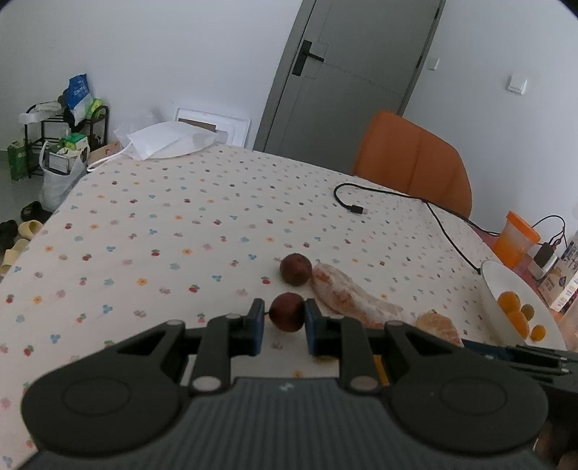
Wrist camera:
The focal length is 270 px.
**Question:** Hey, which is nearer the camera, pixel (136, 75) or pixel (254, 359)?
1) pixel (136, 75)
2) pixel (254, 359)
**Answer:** 2) pixel (254, 359)

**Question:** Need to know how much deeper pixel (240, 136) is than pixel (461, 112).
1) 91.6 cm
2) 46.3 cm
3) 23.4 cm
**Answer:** 2) 46.3 cm

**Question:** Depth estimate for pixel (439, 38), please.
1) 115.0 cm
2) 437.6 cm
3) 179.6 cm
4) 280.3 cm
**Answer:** 1) 115.0 cm

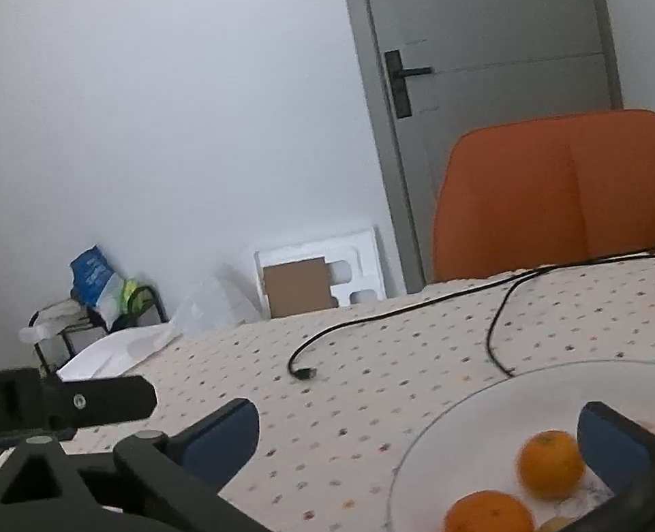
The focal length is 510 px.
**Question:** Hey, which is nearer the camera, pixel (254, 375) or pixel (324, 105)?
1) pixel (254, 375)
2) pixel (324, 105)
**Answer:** 1) pixel (254, 375)

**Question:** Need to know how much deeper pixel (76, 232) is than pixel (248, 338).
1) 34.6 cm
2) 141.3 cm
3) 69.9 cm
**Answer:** 2) 141.3 cm

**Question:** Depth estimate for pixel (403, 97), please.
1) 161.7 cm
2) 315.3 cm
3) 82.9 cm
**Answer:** 1) 161.7 cm

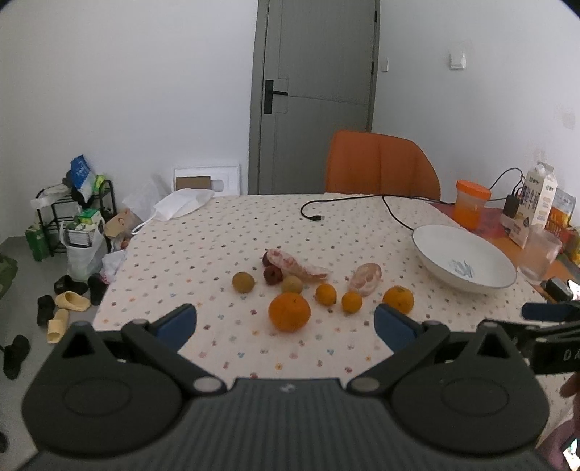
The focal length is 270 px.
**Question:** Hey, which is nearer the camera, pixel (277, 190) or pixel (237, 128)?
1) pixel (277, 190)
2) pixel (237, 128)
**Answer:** 2) pixel (237, 128)

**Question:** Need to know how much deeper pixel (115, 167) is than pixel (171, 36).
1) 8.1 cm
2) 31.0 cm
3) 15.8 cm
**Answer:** 2) 31.0 cm

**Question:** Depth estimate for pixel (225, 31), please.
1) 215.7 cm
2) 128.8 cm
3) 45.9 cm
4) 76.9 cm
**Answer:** 2) 128.8 cm

